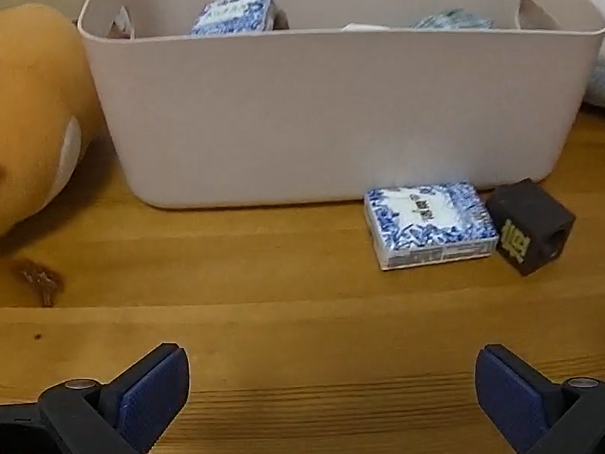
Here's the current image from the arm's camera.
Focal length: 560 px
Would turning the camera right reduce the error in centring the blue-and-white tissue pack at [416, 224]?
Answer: yes
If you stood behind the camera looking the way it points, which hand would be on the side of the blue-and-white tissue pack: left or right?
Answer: right
